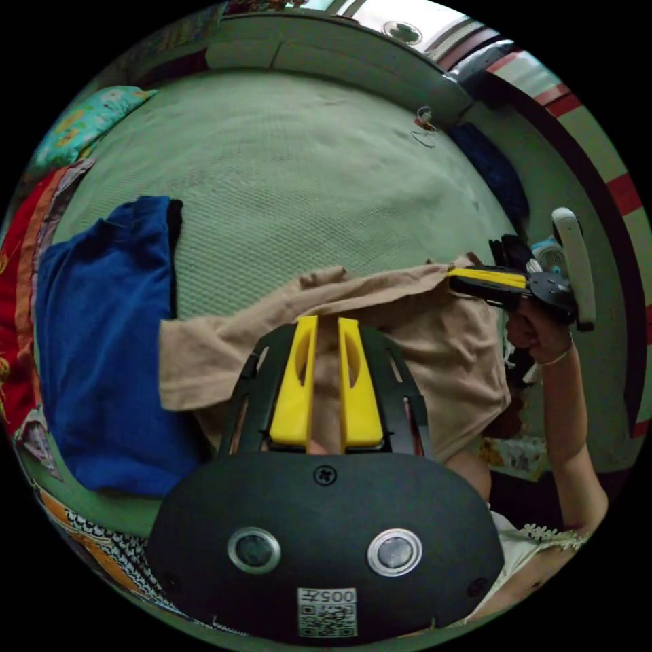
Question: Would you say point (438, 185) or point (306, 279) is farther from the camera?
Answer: point (438, 185)

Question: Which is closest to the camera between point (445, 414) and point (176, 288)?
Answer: point (176, 288)

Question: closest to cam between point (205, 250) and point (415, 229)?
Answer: point (205, 250)

